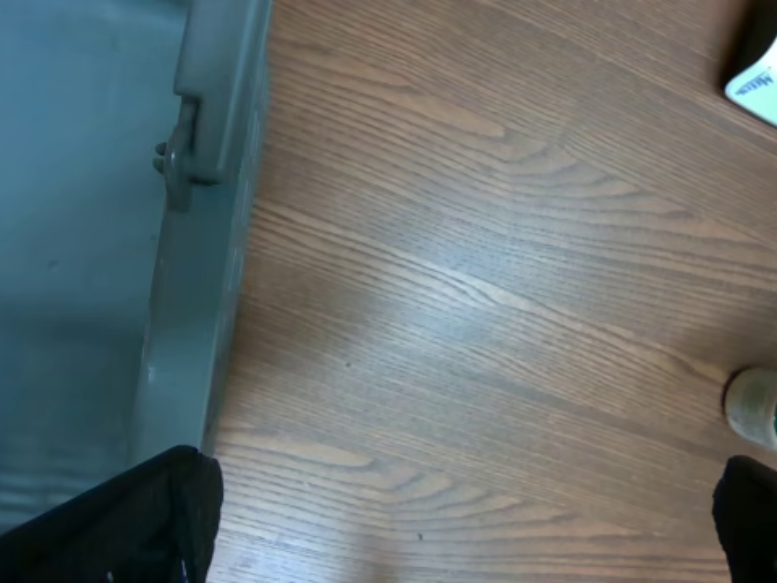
1. How much further along its pointing direction must the tool tip go to reach the level of the grey bin at <96, 243>, in cm?
26.6
2. What lateral correction lines the TCP up with the grey bin at <96, 243>, in cm?
left: 25.3
